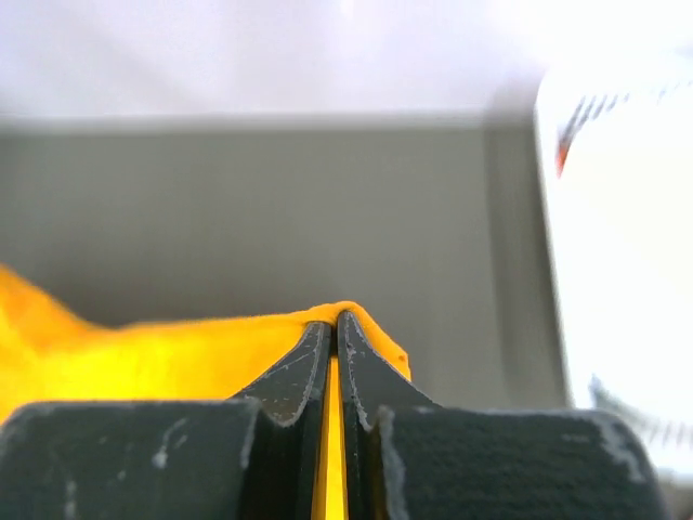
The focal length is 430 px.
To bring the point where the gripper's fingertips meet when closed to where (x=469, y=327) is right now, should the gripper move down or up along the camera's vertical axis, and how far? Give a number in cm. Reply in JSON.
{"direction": "down", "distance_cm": 4.5}

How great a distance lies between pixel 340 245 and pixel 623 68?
0.331 metres

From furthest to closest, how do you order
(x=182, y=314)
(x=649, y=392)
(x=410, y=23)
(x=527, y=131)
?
(x=527, y=131) > (x=182, y=314) > (x=410, y=23) > (x=649, y=392)

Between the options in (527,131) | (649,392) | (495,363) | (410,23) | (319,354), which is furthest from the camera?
(527,131)

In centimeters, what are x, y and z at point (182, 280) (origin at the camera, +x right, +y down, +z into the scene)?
(-18.1, 1.8, 46.8)

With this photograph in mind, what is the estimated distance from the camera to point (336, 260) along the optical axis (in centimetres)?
46.6

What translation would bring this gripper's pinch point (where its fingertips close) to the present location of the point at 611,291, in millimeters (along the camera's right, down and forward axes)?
(227, 4, 205)

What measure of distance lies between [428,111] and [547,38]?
0.479 ft

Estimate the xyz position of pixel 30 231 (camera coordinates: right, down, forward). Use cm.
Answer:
(-37.5, -3.8, 49.8)

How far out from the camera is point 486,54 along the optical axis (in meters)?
0.424

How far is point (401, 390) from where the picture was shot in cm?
8.2

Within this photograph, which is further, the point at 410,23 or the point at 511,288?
the point at 511,288

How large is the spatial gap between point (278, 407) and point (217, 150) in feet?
1.642

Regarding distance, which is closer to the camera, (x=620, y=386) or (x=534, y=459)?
(x=534, y=459)

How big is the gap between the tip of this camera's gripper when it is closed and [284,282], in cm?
31.8

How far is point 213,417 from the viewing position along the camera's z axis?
0.109 ft

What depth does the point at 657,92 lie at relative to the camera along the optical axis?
1.332 ft

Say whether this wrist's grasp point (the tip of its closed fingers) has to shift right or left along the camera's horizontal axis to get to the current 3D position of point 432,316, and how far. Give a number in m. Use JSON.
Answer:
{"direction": "right", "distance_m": 0.093}

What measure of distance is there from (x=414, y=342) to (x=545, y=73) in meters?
0.317

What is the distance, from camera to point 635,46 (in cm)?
40.9

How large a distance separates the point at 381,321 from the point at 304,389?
36.4 centimetres

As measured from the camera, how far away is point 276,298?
455 millimetres

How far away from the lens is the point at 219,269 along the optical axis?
0.470 m

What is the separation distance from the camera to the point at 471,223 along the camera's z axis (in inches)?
18.53

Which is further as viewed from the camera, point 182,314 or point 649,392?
point 182,314

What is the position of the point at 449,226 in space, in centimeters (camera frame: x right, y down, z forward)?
(11.5, -4.1, 47.1)

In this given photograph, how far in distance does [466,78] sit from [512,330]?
0.274 m
